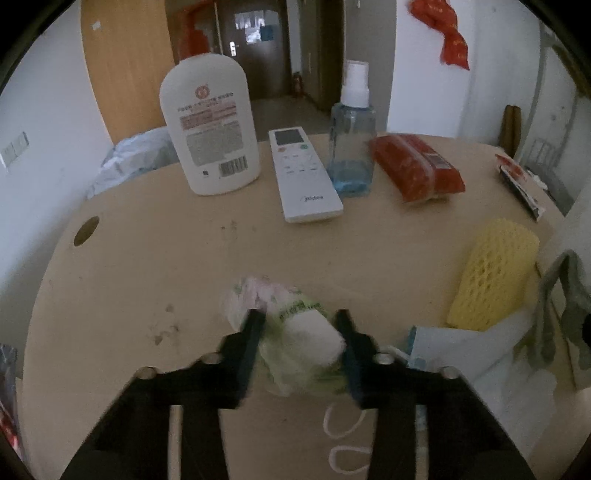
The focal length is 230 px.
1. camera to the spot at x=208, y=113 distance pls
15 cm
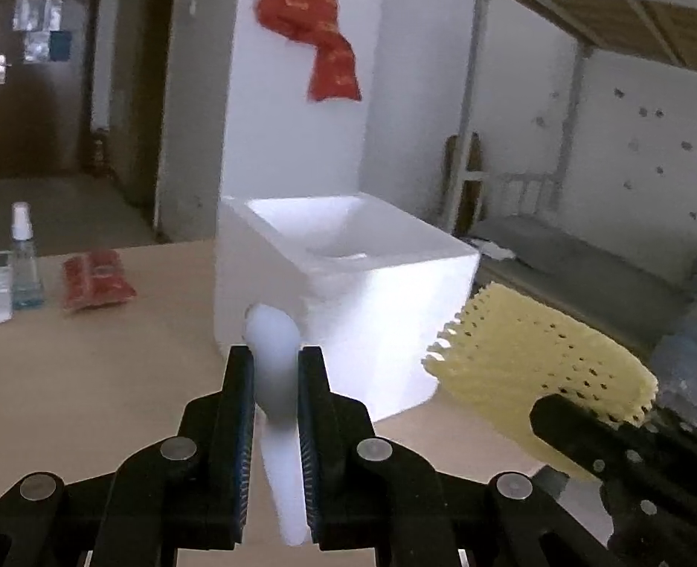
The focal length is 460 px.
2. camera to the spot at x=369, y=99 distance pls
203 cm
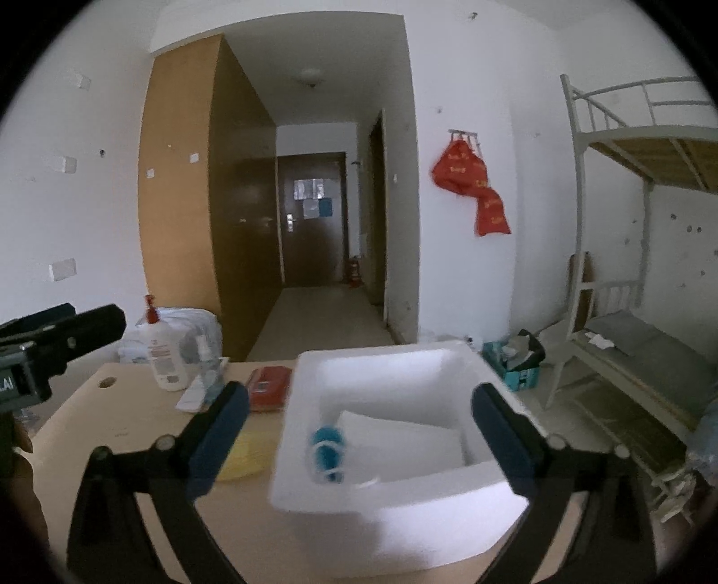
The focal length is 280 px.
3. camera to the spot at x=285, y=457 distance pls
14 cm
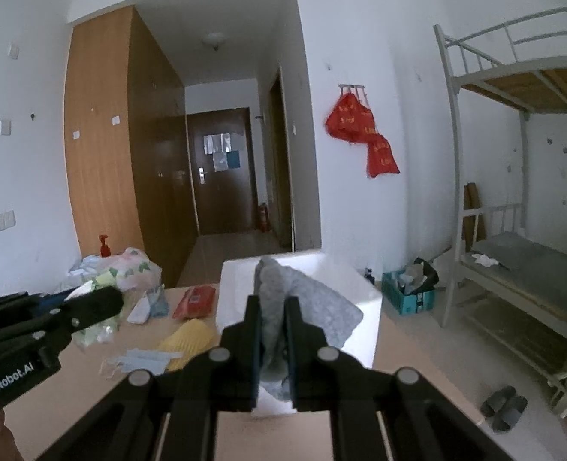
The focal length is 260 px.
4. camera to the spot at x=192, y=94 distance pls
367 cm
